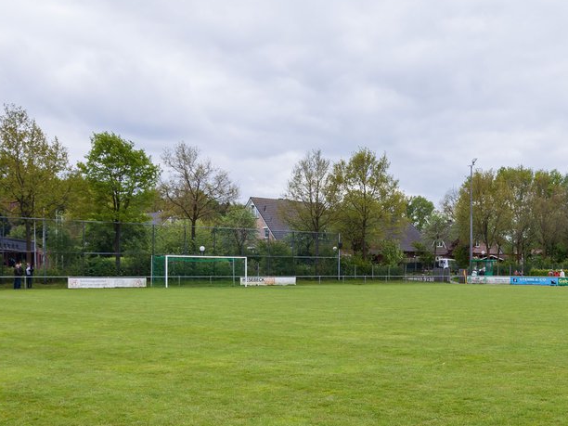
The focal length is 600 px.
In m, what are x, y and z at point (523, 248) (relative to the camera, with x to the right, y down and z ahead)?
(30.22, 4.33, 72.40)

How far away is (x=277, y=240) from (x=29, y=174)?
1823 centimetres

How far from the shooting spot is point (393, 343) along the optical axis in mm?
12498

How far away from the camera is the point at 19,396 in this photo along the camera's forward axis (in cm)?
827

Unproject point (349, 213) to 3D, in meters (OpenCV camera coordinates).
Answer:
(6.47, 0.17, 58.54)

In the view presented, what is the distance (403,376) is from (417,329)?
6.63 m

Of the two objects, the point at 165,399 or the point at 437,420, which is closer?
the point at 437,420

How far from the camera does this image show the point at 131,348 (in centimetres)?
1242

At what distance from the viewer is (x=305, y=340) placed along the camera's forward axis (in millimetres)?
13350

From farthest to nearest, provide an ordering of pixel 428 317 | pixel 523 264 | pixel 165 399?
pixel 523 264
pixel 428 317
pixel 165 399

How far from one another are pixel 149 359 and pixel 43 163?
40.2m

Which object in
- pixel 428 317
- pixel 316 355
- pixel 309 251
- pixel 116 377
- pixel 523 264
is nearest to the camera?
pixel 116 377

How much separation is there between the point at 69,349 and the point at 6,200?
38.5 m

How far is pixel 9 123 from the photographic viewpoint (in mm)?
47097

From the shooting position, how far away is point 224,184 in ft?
193

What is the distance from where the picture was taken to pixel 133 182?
52.1 metres

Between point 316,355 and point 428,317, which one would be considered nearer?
point 316,355

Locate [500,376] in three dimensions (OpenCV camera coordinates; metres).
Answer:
(3.33, 2.52, 8.73)

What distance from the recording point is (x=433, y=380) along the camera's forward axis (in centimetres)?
849

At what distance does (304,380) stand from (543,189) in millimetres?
70561

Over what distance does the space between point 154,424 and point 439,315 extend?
14540 millimetres

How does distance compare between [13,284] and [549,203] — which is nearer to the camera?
[13,284]

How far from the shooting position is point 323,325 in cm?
1650
